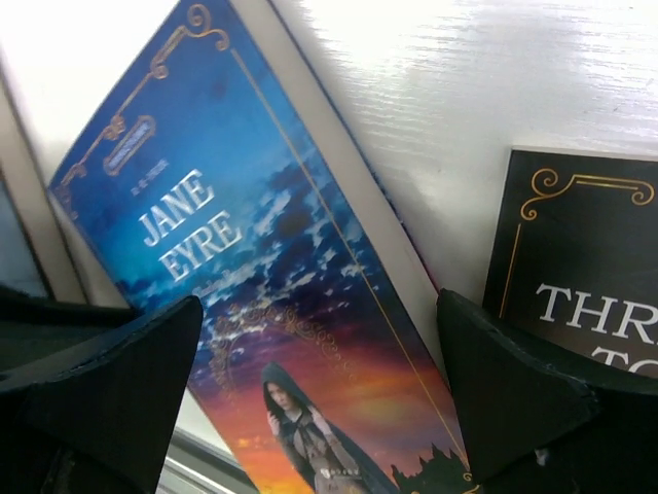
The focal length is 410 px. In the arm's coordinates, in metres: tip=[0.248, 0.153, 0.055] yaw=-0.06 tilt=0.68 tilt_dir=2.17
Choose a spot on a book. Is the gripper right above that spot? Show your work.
Book: pixel (216, 182)
Where the gripper would land: (317, 302)
Offset right in the image ≈ -0.040 m
Offset up in the image ≈ 0.042 m
Image right, in the arm's axes = (cos(yaw), sin(yaw)) = (cos(-0.06), sin(-0.06)) = (0.998, -0.060)
Image up, in the arm's axes = (-sin(yaw), cos(yaw)) = (0.060, 0.998)
Move = offset right * image right + offset up * image up = -0.040 * (0.998, -0.060) + 0.042 * (0.060, 0.998) = (-0.037, 0.044) m
Target = tip + move = (0.248, 0.153) + (-0.037, 0.044) = (0.211, 0.197) m
Distance to move = sqrt((-0.037)^2 + 0.044^2) = 0.057 m
Lined up (within 0.02 m)? 0.057 >= 0.02, so no
